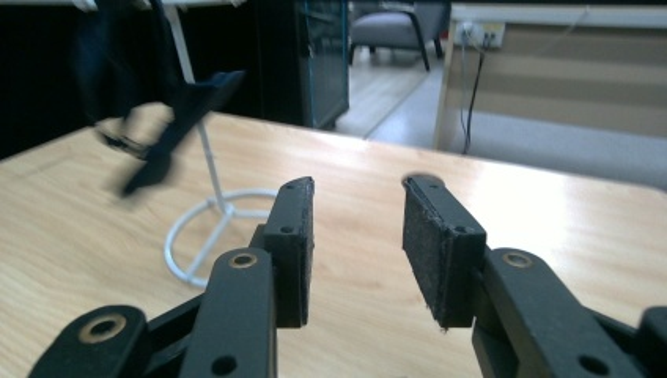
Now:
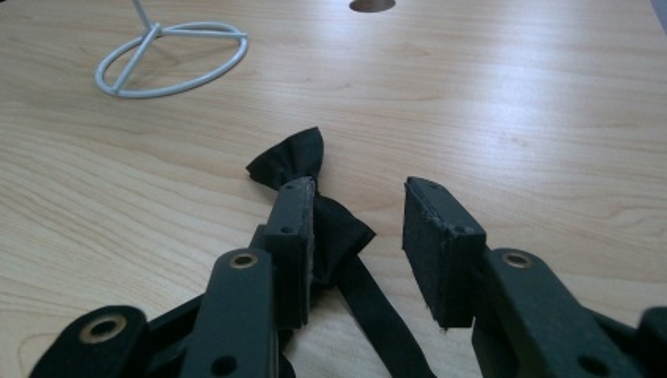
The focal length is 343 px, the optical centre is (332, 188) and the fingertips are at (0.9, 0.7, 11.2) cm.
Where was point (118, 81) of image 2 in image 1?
[192, 266]
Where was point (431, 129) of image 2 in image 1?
out of view
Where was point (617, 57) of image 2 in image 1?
out of view
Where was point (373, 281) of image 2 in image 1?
out of view
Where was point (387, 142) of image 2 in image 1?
out of view
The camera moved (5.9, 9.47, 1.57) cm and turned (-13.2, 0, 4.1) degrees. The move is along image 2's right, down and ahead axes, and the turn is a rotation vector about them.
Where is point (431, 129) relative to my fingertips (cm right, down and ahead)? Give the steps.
Same point in image 1: out of view, so can't triangulate
Depth: about 21.4 cm
Right of the camera = (x - centre x) * depth / focal length = (431 - 332) * 21.4 / 343 = 6.2 cm
Down from the camera = (y - centre y) * depth / focal length = (129 - 188) * 21.4 / 343 = -3.7 cm
From the fingertips = (right, down, depth) - fingertips = (6.2, -3.7, 21.4) - (0.9, 0.7, 11.2) = (5.3, -4.4, 10.2) cm
Between the fingers? no
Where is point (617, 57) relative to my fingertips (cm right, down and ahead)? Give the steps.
Same point in image 1: out of view, so can't triangulate
Depth: about 25.1 cm
Right of the camera: about 21.0 cm
Down from the camera: about -9.7 cm
From the fingertips = (right, down, depth) - fingertips = (21.0, -9.7, 25.1) - (0.9, 0.7, 11.2) = (20.1, -10.4, 13.9) cm
Between the fingers? no
